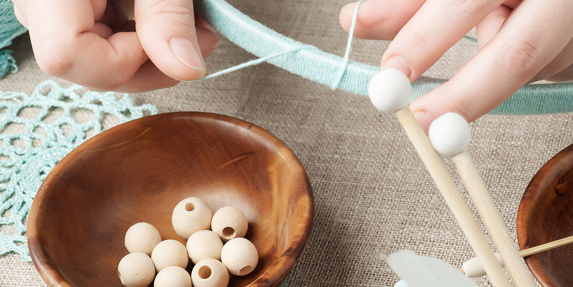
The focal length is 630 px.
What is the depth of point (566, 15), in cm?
27.9
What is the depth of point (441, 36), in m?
0.29
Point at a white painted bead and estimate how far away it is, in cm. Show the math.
Position in the image: (450, 134)
Endpoints: (448, 156), (451, 112)
Size in pixels = sqrt((451 - 448)**2 + (156 - 112)**2) = 44 px
True size ~ 1.5 cm
Depth = focal length * true size / size in pixels = 630 * 1.5 / 44 = 21.5 cm
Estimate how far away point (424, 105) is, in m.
0.29
